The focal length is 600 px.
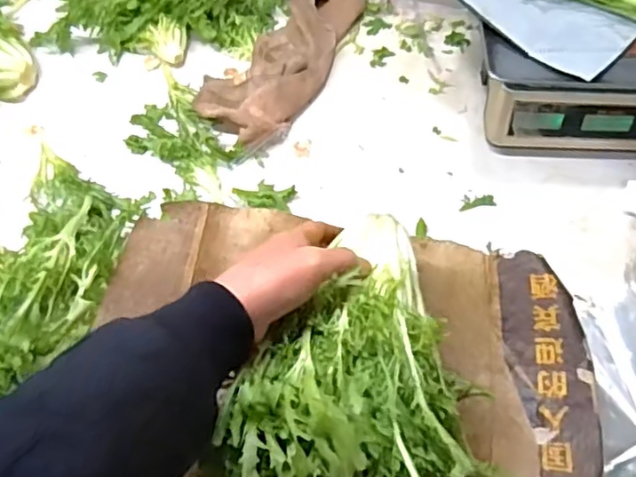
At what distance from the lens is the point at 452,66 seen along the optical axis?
2.620ft

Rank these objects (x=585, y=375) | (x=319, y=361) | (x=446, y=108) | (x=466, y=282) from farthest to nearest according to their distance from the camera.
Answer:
(x=446, y=108) > (x=466, y=282) > (x=585, y=375) > (x=319, y=361)

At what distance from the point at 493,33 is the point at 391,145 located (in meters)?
0.176

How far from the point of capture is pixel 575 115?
0.680 m

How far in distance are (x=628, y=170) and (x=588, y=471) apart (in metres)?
0.408

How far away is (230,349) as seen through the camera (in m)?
0.386

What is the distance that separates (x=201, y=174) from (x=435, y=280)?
12.82 inches

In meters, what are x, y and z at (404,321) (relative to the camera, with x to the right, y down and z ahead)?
(0.060, 0.056, 0.419)

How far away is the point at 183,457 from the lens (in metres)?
0.362

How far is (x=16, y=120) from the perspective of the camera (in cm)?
75.9

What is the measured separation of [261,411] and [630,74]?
54.6 cm

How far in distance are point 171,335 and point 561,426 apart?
292mm

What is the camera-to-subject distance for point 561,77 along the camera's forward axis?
0.643m

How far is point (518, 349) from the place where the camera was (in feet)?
1.587

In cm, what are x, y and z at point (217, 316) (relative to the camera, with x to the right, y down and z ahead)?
(-6.1, 4.7, 37.3)

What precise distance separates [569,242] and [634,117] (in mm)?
161

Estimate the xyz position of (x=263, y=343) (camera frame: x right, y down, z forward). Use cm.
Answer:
(-3.7, 7.1, 42.2)

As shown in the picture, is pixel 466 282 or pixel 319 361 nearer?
pixel 319 361

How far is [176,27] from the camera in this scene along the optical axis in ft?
2.582

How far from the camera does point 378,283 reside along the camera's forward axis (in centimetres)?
43.6

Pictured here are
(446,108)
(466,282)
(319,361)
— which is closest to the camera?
(319,361)

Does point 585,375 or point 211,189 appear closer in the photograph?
point 585,375

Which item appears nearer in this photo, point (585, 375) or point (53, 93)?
point (585, 375)
